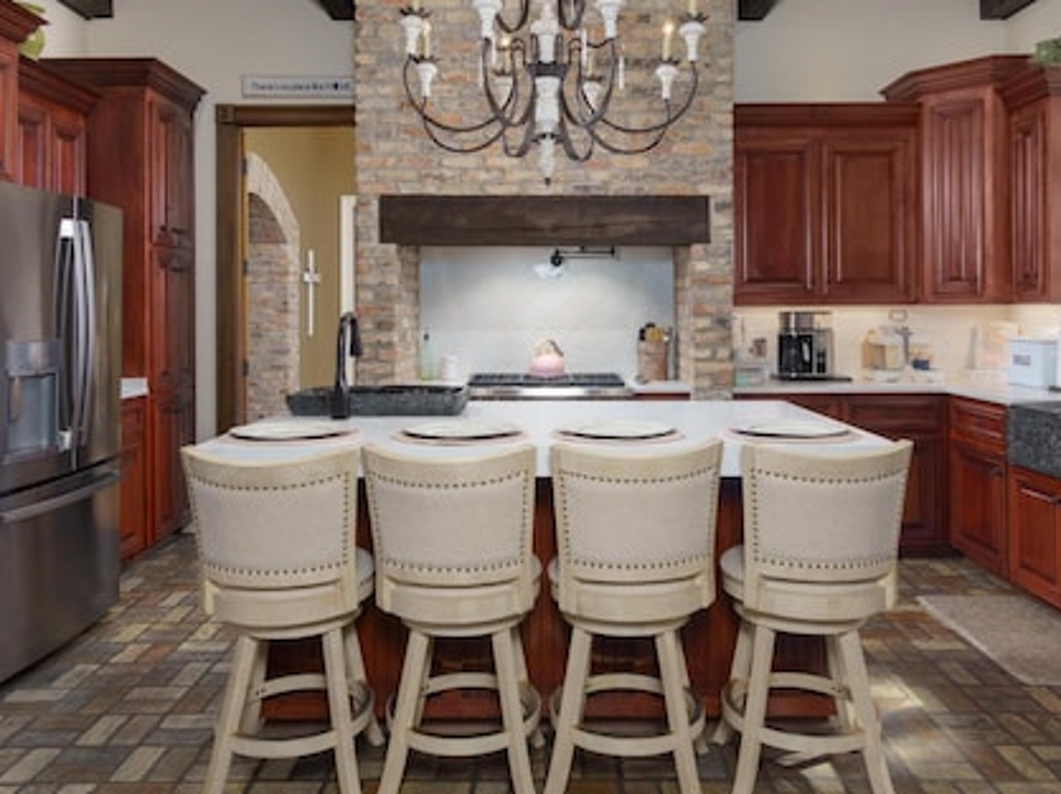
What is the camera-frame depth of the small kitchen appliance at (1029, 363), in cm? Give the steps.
Edge pixels: (1031, 337), (1031, 388)
Physical span parallel to the image plane ≈ 25.5 cm
Span in the image = 388 - 337 = 51 px
Focal length ≈ 940 px
Depth = focal length · physical span / span in the image = 940 · 25.5 / 51 = 470.0 cm
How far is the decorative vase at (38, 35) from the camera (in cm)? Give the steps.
Edge pixels: (31, 3), (32, 60)
Physical span parallel to the image plane ≈ 27.4 cm
Span in the image = √((32 - 31)² + (60 - 3)²) = 57 px
Depth = focal length · physical span / span in the image = 940 · 27.4 / 57 = 451.9 cm
